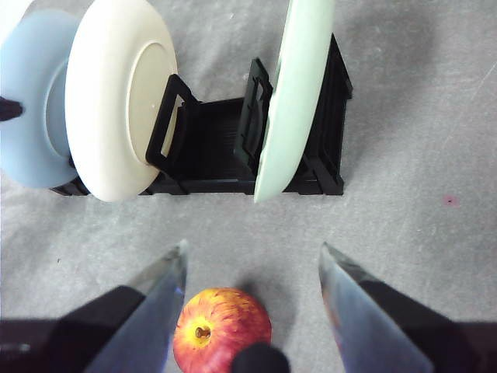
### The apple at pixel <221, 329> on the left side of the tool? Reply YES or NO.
YES.

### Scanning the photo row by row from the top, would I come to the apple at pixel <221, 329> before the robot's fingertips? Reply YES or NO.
NO.

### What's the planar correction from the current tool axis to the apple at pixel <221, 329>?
0.9 inches to the left and 4.4 inches down.

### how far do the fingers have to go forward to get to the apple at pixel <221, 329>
3.1 inches.

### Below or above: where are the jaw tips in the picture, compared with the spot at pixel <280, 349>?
Above.

